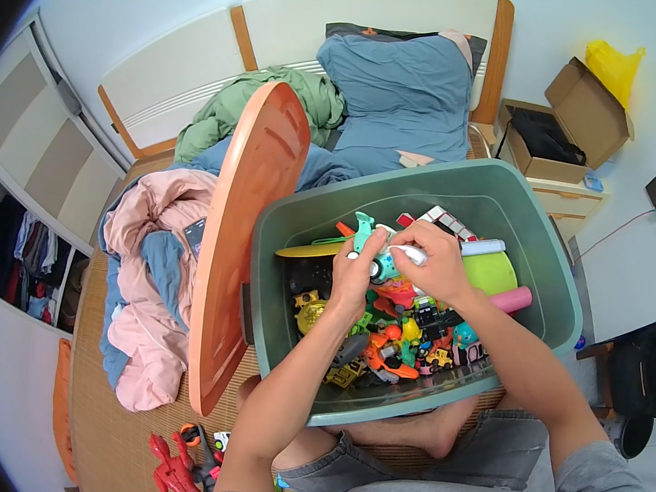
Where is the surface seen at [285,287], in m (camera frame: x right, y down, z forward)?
(-0.083, 0.079, 0.529)

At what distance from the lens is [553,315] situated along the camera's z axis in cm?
35.4

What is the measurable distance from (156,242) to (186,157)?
419mm

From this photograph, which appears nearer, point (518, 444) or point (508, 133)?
point (518, 444)

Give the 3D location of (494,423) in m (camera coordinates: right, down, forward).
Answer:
(0.323, 0.362, 0.407)

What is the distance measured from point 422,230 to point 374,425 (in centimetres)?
42.3

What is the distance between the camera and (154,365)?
24.60 inches

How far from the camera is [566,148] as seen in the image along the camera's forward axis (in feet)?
1.948

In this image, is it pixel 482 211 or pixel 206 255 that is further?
pixel 482 211

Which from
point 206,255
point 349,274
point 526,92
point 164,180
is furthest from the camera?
point 526,92

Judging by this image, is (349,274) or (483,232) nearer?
(349,274)

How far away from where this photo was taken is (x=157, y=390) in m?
0.627

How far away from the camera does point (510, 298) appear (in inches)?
17.06

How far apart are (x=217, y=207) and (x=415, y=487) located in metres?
0.440

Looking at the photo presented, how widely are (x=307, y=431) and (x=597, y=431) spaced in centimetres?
48.1

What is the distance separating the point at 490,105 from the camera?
728 millimetres

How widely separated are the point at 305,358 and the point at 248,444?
134 millimetres

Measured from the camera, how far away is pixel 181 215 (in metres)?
0.651

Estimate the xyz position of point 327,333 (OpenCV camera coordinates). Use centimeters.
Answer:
(-0.3, 10.7, 33.3)

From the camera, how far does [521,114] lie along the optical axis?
0.679 meters

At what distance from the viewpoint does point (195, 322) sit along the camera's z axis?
0.999ft

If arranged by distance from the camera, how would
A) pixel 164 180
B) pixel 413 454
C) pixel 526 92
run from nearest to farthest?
pixel 413 454, pixel 164 180, pixel 526 92

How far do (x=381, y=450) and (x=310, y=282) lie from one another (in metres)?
0.401
